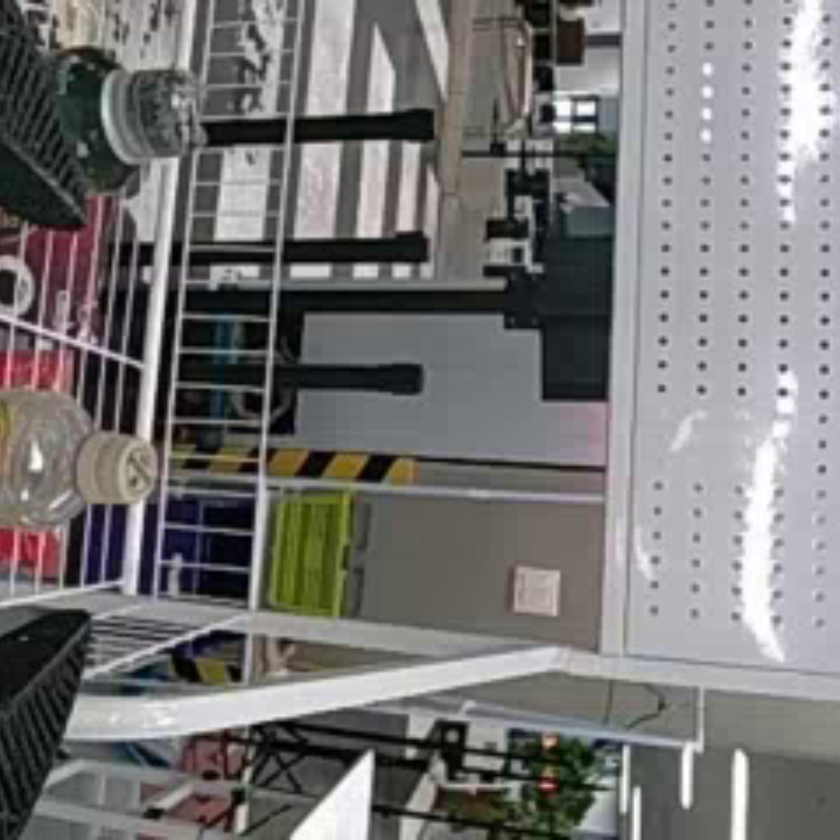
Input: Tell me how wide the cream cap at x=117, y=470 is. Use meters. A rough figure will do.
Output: 0.03 meters
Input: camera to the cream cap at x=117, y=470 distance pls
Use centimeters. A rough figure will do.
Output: 32 centimeters
